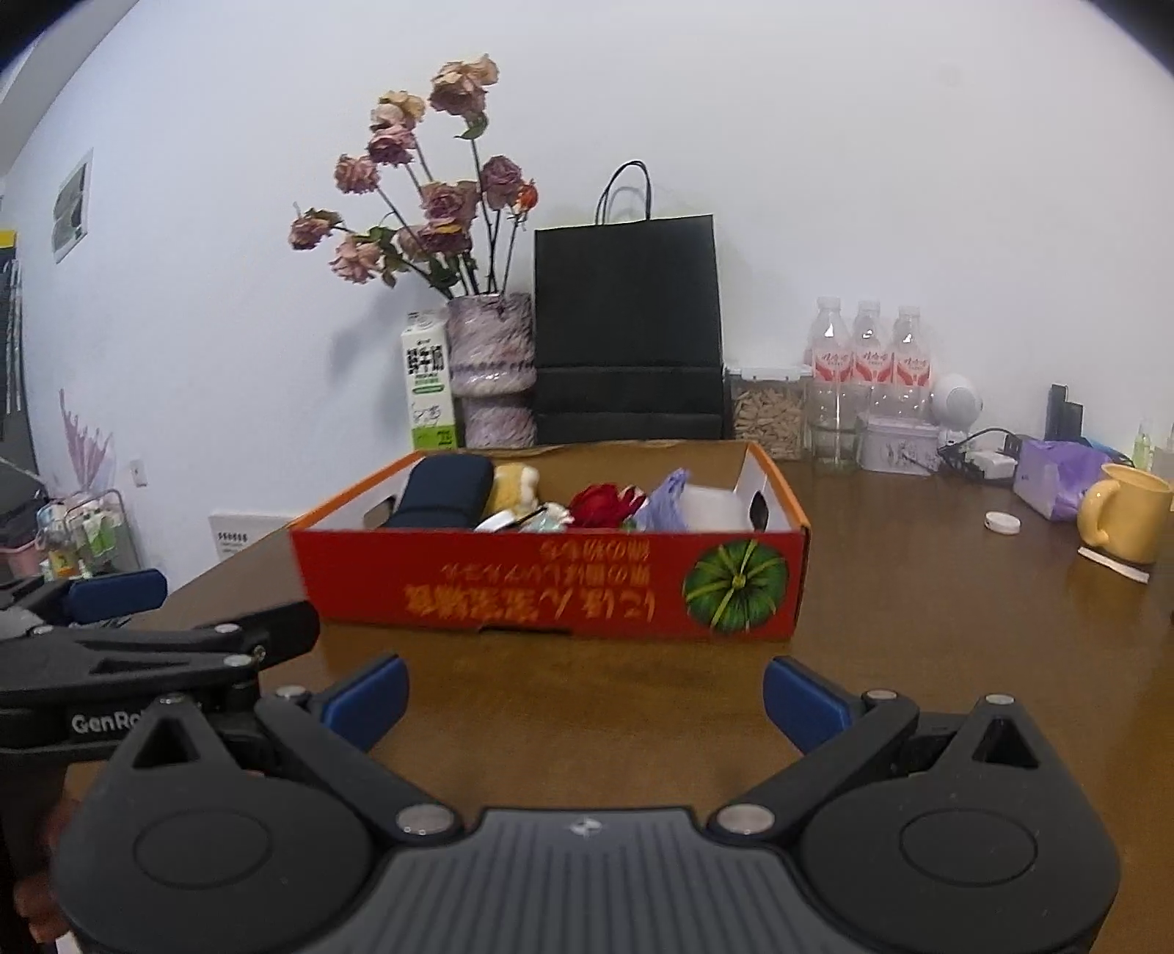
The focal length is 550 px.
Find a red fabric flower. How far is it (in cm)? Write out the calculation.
Location: (601, 508)
Opposite edges: (569, 505), (639, 506)
Span in pixels = √((639 − 569)² + (506 − 505)²) = 70 px
Actual span ≈ 4.8 cm
Distance from the camera = focal length × actual span / span in pixels = 550 × 4.8 / 70 = 37.7 cm
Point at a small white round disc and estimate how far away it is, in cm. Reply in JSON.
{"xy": [1000, 521], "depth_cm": 43.1}
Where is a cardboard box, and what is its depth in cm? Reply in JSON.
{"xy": [577, 581], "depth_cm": 30.8}
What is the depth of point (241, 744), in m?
0.072
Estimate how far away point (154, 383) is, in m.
1.100
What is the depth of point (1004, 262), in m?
0.577
